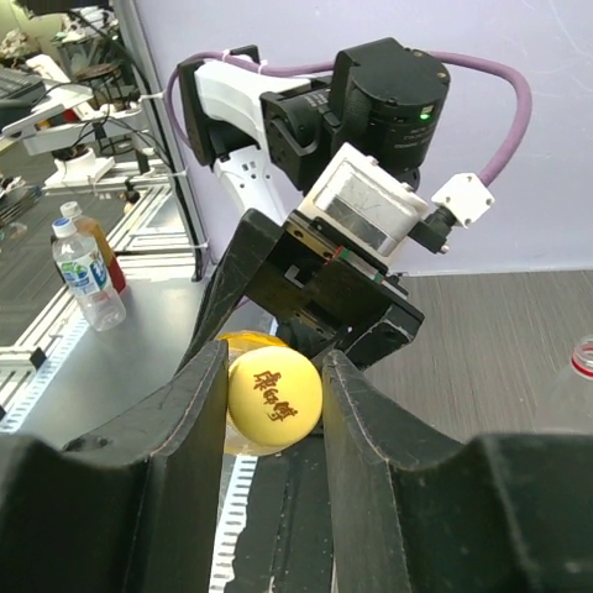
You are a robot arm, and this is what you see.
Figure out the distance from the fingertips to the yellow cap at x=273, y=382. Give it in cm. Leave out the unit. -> 1.0
